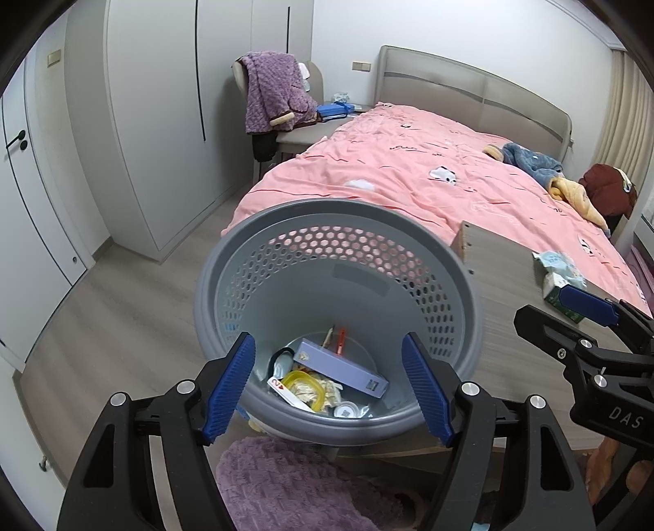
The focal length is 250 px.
the spot at (x=346, y=265) depth (m): 0.36
range to the pale blue box at (x=341, y=368) (m): 0.36
sensor-to-grey waste basket at (x=339, y=229) distance (m): 0.32
viewer distance to the spot at (x=459, y=251) (m): 0.32
the spot at (x=363, y=248) vs the spot at (x=236, y=362) nearer: spot at (x=236, y=362)
the spot at (x=277, y=112) depth (m): 1.00
